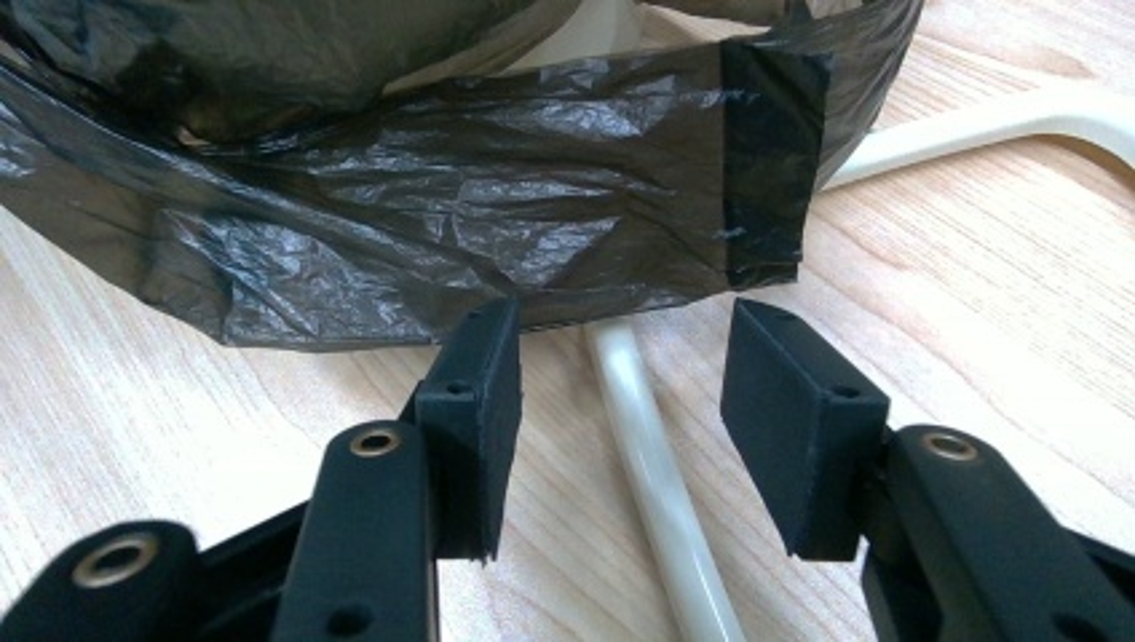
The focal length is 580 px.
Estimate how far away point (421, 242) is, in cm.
9.0
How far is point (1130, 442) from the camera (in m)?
0.13
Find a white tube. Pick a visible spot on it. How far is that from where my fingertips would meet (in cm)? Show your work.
Where the fingertips would meet: at (612, 354), depth ≈ 11.2 cm
White tube: at (700, 597), depth ≈ 11.7 cm
Forward = object depth − fingertip depth = 11.7 − 11.2 = 0.5 cm
Right of the fingertips ≈ 1.8 cm
Down from the fingertips ≈ 5.0 cm
Distance = √(forward² + right² + down²) = √(0.5² + 1.8² + 5.0²) = 5.3 cm
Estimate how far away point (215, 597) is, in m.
0.06
